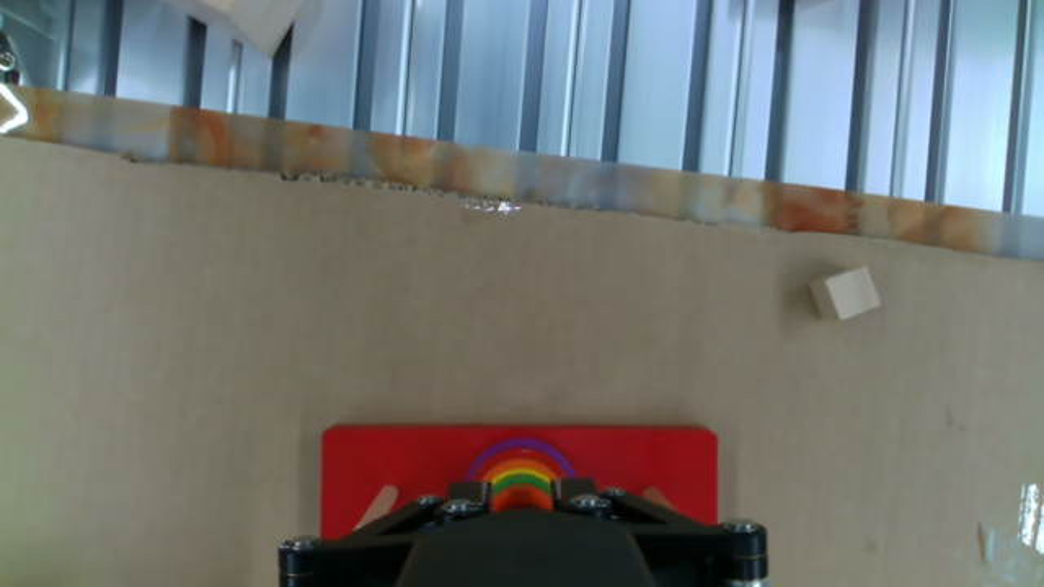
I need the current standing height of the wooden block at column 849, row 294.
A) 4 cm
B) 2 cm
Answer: B
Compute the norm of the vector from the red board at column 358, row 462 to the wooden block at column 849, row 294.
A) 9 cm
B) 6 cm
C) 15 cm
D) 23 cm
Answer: D
